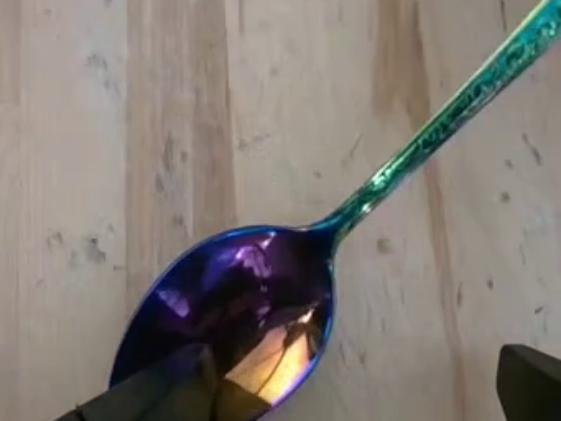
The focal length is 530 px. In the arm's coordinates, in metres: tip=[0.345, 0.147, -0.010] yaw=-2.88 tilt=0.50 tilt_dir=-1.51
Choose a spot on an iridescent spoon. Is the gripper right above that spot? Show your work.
Iridescent spoon: at (241, 324)
Where the gripper would land: (342, 363)
Offset right in the picture ≈ -0.023 m
Offset up in the picture ≈ 0.007 m
Picture right, in the arm's axes = (cos(yaw), sin(yaw)) = (cos(-2.88), sin(-2.88)) = (-0.966, -0.259)
Picture up, in the arm's axes = (-sin(yaw), cos(yaw)) = (0.259, -0.966)
Move = offset right * picture right + offset up * picture up = -0.023 * (-0.966, -0.259) + 0.007 * (0.259, -0.966) = (0.024, -0.001) m
New position = tip + move = (0.345, 0.147) + (0.024, -0.001) = (0.369, 0.146) m
Distance to move = sqrt(0.024^2 + (-0.001)^2) = 0.024 m
Lined up (within 0.02 m)? 0.024 >= 0.02, so no
